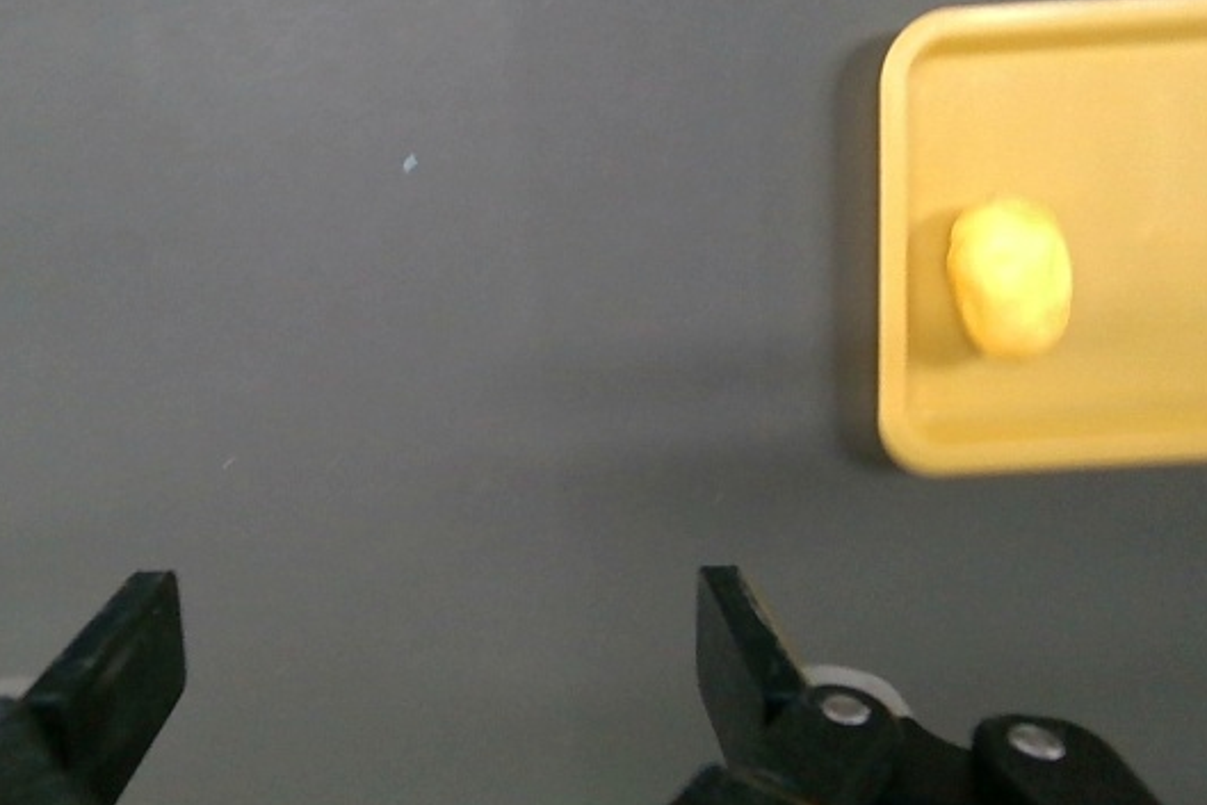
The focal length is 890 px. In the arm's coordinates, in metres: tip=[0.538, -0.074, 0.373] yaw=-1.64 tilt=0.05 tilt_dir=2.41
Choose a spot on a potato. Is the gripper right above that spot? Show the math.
Potato: at (1009, 274)
Spot straight below the gripper: (502, 312)
Offset right in the image ≈ 0.274 m
Offset up in the image ≈ 0.025 m
Image right, in the arm's axes = (cos(yaw), sin(yaw)) = (cos(-1.64), sin(-1.64)) = (-0.069, -0.998)
Image up, in the arm's axes = (-sin(yaw), cos(yaw)) = (0.998, -0.069)
Move = offset right × image right + offset up × image up = 0.274 × (-0.069, -0.998) + 0.025 × (0.998, -0.069) = (0.006, -0.275) m
New position = tip + move = (0.538, -0.074) + (0.006, -0.275) = (0.544, -0.349) m
Length of the move = √(0.006² + (-0.275)²) = 0.275 m
Lined up (within 0.02 m)? 0.275 ≥ 0.02, so no
